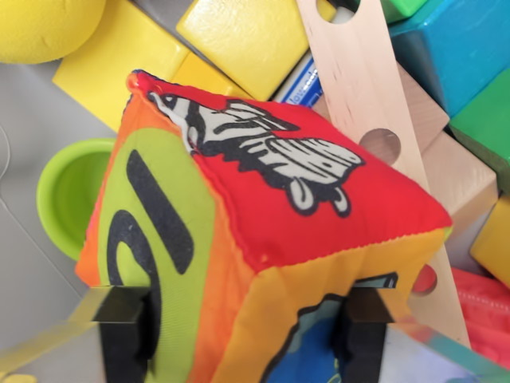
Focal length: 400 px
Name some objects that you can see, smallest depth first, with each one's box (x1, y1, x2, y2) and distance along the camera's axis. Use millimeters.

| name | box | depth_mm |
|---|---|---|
| yellow ball | [0, 0, 106, 64] | 127 |
| wooden strip with holes | [296, 0, 469, 345] | 137 |
| blue block | [390, 0, 510, 116] | 140 |
| yellow block | [171, 53, 251, 98] | 158 |
| yellow block | [177, 0, 335, 101] | 158 |
| yellow block | [53, 0, 189, 131] | 160 |
| green block | [450, 69, 510, 193] | 163 |
| green plastic cup | [37, 138, 115, 260] | 166 |
| blue and white tube | [273, 8, 354, 108] | 170 |
| red fabric object | [453, 268, 510, 369] | 173 |
| natural wooden block | [422, 132, 498, 237] | 174 |

